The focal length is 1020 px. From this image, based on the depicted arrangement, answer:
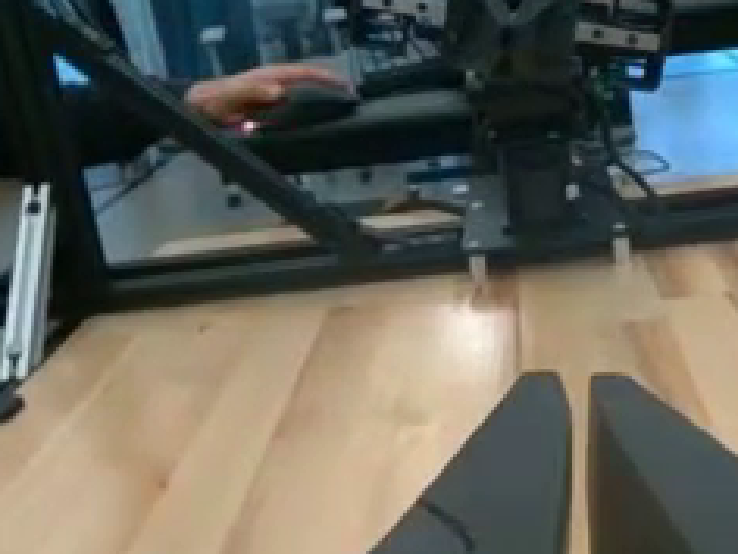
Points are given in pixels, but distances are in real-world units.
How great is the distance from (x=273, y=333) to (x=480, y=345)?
0.515 ft

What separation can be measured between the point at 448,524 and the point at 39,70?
736mm

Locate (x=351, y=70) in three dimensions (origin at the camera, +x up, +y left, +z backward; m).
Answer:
(0.249, 0.018, -1.228)

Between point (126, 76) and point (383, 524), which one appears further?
point (126, 76)

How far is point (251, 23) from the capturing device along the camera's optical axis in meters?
5.01

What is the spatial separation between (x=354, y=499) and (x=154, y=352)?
27.3 centimetres

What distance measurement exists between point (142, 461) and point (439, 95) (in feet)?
2.16

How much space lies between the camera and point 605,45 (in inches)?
22.71

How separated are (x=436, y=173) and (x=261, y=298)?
0.37 meters

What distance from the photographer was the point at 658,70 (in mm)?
577

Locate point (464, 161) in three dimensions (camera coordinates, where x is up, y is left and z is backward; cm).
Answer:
(12.4, -10.4, -108.0)

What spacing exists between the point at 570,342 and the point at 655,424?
0.53 metres

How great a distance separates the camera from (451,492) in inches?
3.01

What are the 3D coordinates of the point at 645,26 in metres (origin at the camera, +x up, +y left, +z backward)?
(0.144, -0.160, -0.569)

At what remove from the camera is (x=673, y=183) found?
84.5cm

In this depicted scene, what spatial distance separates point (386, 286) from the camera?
29.88 inches

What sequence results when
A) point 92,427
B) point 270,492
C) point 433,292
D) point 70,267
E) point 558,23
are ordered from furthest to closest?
1. point 70,267
2. point 433,292
3. point 92,427
4. point 558,23
5. point 270,492

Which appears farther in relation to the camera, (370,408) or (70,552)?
(370,408)

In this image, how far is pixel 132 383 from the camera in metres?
0.67

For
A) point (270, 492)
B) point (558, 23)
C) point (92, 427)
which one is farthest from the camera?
point (92, 427)

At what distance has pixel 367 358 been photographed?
25.13 inches

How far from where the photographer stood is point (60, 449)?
1.954 feet
